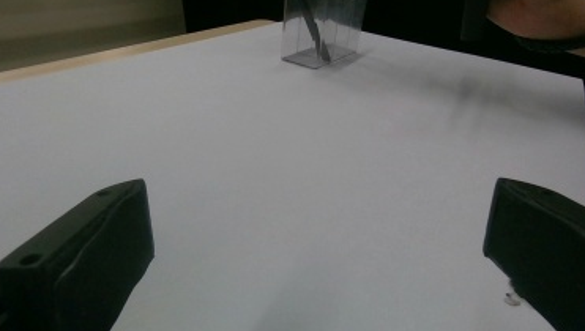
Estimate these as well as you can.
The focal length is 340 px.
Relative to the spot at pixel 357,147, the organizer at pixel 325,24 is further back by 134 millimeters.
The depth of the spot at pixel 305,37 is 438 millimeters.
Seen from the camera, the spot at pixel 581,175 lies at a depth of 292 millimeters.
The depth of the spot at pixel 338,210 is 224 millimeters.
